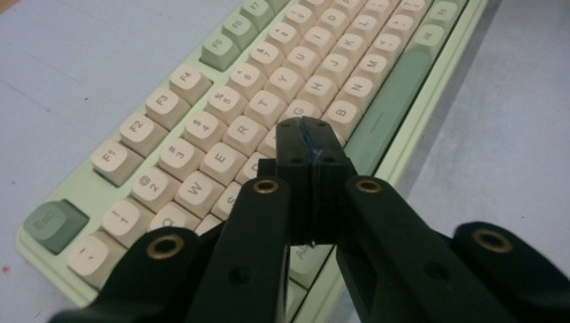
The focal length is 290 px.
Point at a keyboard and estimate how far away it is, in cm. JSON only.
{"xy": [203, 135], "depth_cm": 14.5}
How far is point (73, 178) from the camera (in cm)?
14.6
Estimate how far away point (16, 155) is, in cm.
19.7
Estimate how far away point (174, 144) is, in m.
0.14
